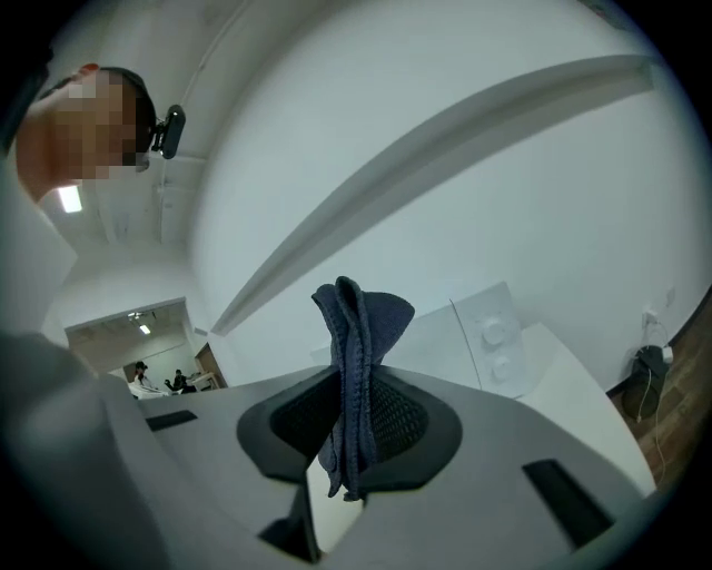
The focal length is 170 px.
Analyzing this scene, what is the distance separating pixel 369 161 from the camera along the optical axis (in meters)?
0.530

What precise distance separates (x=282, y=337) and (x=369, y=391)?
1372 mm

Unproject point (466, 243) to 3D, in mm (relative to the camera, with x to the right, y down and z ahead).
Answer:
(419, -144, 560)

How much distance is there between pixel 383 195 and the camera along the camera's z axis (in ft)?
2.260

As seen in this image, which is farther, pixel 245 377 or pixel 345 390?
pixel 245 377

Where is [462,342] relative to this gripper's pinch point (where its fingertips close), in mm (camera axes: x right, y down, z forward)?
(195, 54, 151)

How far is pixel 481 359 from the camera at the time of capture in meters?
0.244

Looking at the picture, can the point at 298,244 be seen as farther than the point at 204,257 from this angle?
No

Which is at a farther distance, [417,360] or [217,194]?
[217,194]

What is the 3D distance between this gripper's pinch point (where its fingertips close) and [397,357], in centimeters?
24.8

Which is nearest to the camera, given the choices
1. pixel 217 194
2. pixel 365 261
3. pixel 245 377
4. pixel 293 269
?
pixel 365 261

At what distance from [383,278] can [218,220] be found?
153.0 centimetres

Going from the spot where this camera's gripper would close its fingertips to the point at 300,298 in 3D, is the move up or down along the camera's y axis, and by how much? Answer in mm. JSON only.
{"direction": "down", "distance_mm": 60}

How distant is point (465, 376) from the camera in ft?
0.849

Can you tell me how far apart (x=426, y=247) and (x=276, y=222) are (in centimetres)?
74.5

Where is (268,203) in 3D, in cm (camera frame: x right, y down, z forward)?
(-48.2, -43.5, 82.7)

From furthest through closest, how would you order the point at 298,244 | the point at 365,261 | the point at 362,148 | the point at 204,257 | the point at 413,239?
the point at 204,257, the point at 298,244, the point at 365,261, the point at 413,239, the point at 362,148

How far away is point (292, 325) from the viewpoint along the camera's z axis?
115.7 centimetres

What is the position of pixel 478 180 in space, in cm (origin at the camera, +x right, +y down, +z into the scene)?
(46.5, -37.9, 49.3)

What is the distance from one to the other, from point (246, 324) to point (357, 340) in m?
1.925

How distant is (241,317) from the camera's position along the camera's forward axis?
1.608 meters

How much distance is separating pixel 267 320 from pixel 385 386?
149.1 centimetres

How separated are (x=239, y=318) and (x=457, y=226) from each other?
6.845 feet

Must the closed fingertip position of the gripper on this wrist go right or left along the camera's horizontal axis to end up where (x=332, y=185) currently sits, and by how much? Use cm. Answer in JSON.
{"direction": "left", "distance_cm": 8.6}

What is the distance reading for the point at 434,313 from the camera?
10.85 inches

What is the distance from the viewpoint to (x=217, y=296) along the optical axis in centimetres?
149.0

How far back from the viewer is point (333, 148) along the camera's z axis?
0.582 m
